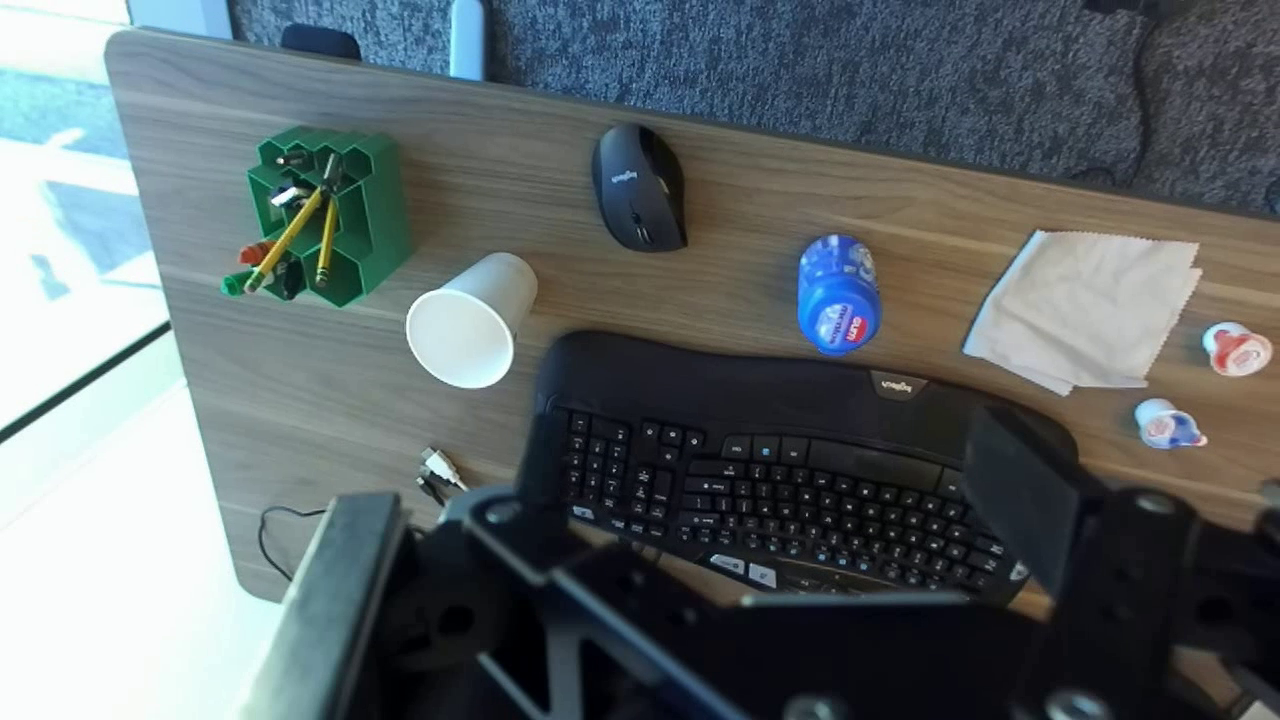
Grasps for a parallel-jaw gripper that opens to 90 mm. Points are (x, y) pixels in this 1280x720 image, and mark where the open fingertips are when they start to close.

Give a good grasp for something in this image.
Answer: [[450, 262], [535, 331]]

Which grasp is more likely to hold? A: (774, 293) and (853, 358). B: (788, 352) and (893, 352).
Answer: A

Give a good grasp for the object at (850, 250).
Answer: [[785, 304], [894, 297]]

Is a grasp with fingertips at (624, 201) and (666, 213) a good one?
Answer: No

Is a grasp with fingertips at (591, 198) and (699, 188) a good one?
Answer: Yes

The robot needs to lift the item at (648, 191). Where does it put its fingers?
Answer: [[593, 205], [698, 174]]

